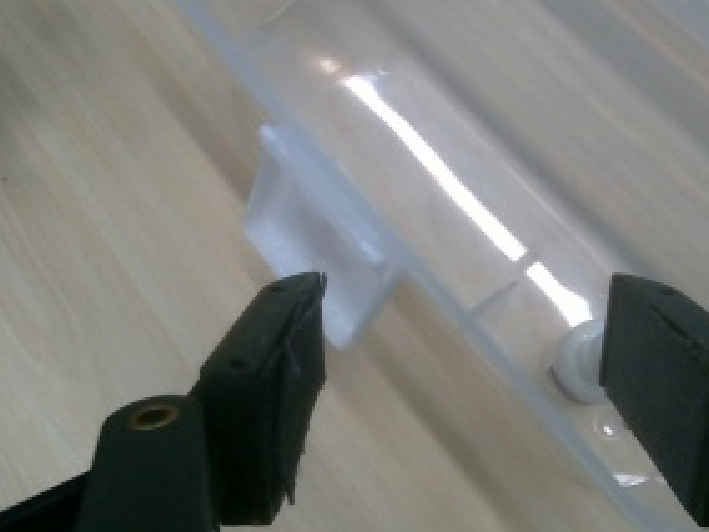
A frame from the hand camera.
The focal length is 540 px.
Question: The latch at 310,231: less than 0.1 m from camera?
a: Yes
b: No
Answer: b

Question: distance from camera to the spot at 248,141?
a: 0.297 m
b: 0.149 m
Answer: a

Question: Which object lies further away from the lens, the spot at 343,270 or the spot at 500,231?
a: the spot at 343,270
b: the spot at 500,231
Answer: b

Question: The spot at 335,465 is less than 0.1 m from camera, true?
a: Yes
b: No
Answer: b

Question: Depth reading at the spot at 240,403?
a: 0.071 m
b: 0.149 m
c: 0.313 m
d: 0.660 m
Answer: a

